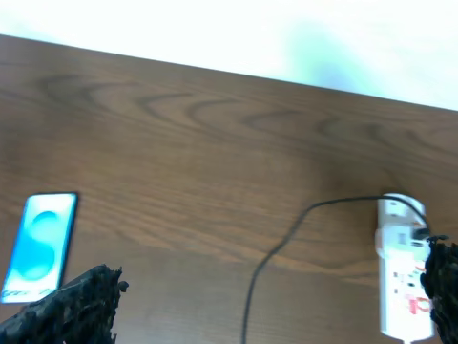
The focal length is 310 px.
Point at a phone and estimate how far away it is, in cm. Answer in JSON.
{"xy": [33, 277], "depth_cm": 43.1}
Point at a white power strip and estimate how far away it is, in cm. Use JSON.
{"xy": [406, 324], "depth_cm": 41.5}
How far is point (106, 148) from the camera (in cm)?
52.6
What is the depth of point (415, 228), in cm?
47.0
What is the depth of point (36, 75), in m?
0.581
